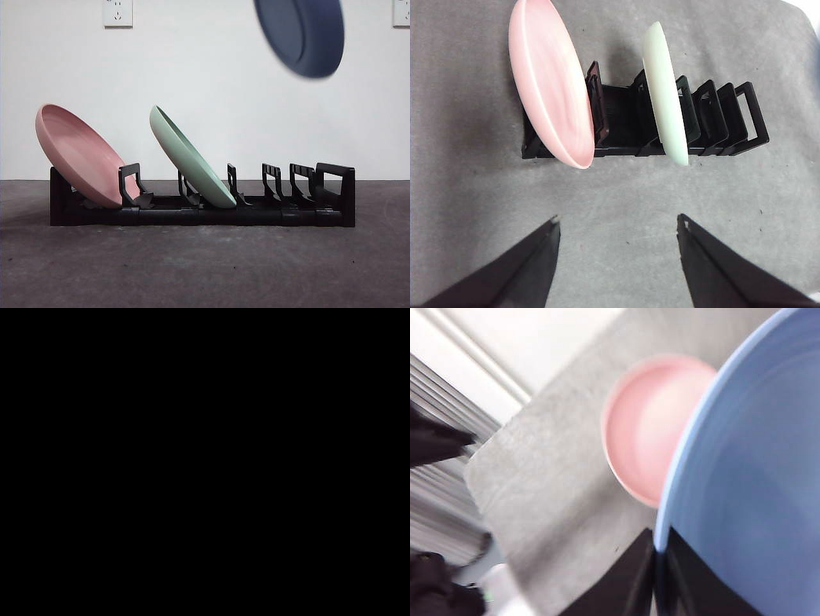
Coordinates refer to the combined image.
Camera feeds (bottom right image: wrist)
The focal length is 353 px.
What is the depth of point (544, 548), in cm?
58.9
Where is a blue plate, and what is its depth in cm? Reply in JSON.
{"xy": [792, 495], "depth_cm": 13.3}
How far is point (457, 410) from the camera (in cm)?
137.2
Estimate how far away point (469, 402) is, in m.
1.38
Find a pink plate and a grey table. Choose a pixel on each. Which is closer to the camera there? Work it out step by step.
Pink plate: at (647, 428), depth ≈ 50.6 cm
Grey table: at (556, 479), depth ≈ 67.0 cm
Compare the depths: 50.6 < 67.0
Closer to the camera: pink plate
